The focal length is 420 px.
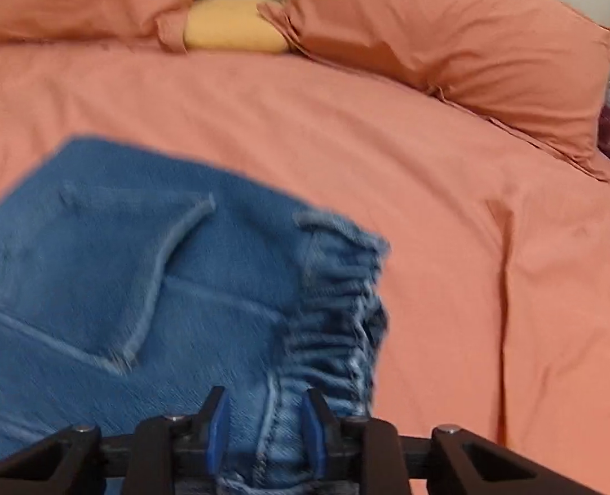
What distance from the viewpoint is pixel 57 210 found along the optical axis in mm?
253

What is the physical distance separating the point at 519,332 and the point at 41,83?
2.386ft

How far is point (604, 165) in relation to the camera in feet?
1.953

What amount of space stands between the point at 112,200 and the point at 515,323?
0.322m

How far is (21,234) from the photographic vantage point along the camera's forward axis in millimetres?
237

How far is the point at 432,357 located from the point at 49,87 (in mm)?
635

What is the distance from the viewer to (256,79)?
57.7 cm

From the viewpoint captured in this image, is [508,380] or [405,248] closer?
[508,380]

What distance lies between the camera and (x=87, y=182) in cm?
27.1

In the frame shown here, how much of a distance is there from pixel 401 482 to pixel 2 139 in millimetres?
565

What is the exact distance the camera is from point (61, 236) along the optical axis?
239mm

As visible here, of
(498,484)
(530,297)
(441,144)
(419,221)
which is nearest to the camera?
(498,484)

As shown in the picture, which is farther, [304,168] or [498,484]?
[304,168]

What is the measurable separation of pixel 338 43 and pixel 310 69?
70 mm

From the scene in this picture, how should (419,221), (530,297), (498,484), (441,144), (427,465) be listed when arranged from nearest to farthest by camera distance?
(498,484) → (427,465) → (530,297) → (419,221) → (441,144)

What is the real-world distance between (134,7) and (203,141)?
426mm

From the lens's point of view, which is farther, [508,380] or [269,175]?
[269,175]

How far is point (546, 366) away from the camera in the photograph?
0.287 m

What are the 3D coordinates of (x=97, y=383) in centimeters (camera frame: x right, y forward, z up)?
(-9.2, 16.2, -5.8)

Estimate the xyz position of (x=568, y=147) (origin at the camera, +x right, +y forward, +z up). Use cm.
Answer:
(44.2, 58.7, 18.1)

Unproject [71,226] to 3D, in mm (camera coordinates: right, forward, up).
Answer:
(-153, 245, 18)

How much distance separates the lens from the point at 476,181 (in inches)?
18.06

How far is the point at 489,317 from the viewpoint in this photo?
0.317m
